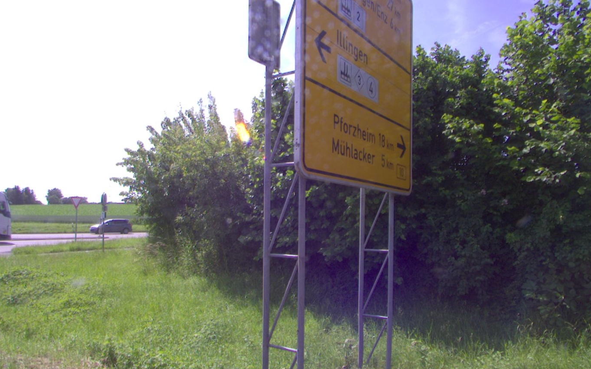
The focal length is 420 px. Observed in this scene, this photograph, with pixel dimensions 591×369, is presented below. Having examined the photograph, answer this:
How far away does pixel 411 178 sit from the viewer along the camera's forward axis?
18.1ft

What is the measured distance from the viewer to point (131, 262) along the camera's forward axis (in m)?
13.8

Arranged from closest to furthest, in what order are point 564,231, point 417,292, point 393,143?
point 393,143
point 564,231
point 417,292

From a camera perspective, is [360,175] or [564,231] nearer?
[360,175]

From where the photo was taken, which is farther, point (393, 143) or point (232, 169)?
point (232, 169)

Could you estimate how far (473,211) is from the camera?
7.20m

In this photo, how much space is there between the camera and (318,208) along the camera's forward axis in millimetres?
8831

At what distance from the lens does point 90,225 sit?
5230cm

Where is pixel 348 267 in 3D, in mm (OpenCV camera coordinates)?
(1173, 1766, 9288)

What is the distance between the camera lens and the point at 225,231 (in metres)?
11.4

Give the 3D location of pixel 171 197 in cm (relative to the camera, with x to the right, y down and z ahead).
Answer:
(-423, 43, 1440)

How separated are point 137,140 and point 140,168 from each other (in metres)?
1.05

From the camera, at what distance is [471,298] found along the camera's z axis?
23.7ft

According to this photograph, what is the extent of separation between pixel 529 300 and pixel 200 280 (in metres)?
7.00

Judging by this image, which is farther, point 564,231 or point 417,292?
point 417,292

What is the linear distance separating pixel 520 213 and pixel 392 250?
2435 mm

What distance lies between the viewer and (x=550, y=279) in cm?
623

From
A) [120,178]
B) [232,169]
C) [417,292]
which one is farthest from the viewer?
[120,178]

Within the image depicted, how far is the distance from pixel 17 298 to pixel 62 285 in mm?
956

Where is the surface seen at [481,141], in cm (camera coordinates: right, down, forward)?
(301, -65, 696)

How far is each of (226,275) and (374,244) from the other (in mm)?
4079

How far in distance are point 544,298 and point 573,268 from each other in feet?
2.48

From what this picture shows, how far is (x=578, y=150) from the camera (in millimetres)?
5885
